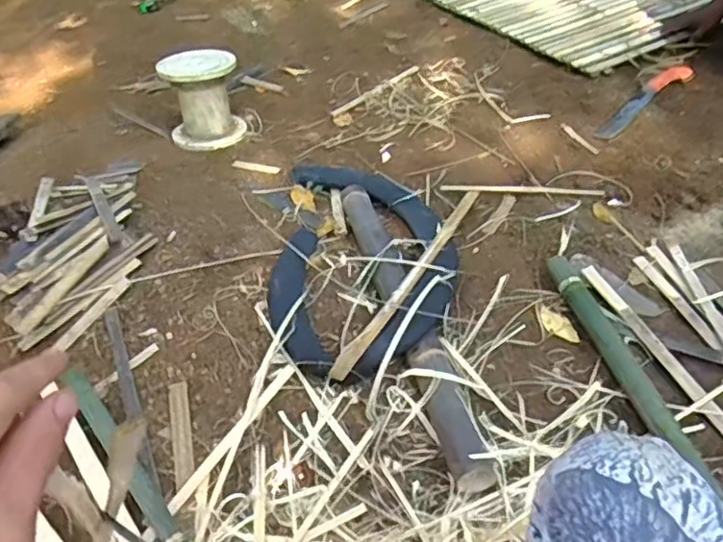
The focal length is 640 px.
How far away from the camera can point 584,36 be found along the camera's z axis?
6.415ft

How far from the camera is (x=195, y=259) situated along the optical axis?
1.26m

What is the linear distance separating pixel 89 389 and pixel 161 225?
1.326 ft

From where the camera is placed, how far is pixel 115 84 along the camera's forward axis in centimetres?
213.7

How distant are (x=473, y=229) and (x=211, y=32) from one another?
1581mm

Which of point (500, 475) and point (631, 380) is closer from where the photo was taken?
point (500, 475)

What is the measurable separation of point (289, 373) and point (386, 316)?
0.618 ft

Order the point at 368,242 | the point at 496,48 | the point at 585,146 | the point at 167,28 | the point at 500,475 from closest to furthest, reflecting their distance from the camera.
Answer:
the point at 500,475 → the point at 368,242 → the point at 585,146 → the point at 496,48 → the point at 167,28

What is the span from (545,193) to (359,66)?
3.077ft

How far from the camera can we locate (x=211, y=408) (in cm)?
102.5

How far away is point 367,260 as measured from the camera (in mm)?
1236

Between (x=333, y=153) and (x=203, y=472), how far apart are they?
95.0 centimetres

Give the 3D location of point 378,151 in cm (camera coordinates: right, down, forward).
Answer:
(4.3, -30.8, 164.9)

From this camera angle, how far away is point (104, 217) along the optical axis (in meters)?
1.27

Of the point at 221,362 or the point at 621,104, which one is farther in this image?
the point at 621,104

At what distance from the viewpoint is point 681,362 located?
40.76 inches

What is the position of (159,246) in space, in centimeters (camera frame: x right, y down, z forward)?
(-39.8, -4.8, 126.1)

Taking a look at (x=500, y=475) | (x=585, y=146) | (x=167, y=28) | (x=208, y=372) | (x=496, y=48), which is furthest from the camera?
(x=167, y=28)

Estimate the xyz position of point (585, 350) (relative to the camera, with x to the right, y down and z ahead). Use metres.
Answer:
(0.372, 0.132, 1.067)

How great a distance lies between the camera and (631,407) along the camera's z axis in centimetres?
96.6

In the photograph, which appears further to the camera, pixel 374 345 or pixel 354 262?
pixel 354 262

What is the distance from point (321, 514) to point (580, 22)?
179.9cm

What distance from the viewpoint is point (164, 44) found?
7.919 ft
